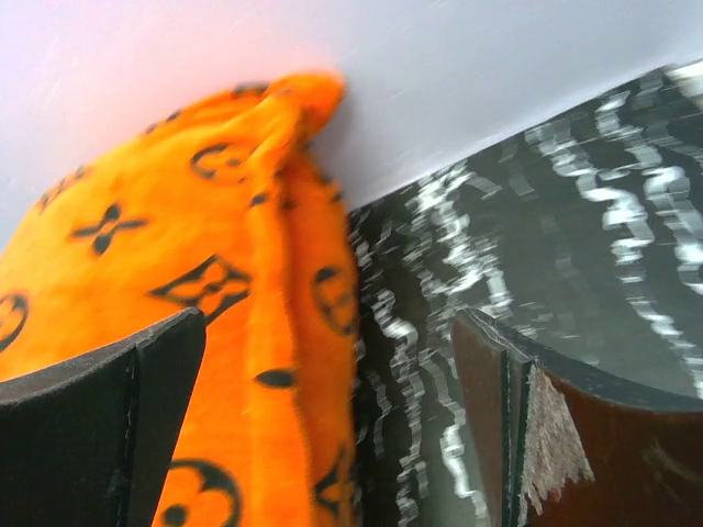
Operator: what depth is the spot at (421, 36) at
Robot: Maybe 0.380 metres.
Operator: Does the gap between the lens and the spot at (231, 205) exceed 0.2 metres? Answer yes or no.
Robot: yes
Operator: Straight-line distance, the spot at (231, 205) to the spot at (424, 485)?
Robot: 0.262 metres
Operator: Any idea how far the spot at (171, 100) is from the spot at (566, 481)?
Robot: Close to 0.446 metres.
Operator: Compare the depth of the spot at (671, 259) and the spot at (566, 481); which is closer to the camera?
Robot: That would be the spot at (566, 481).
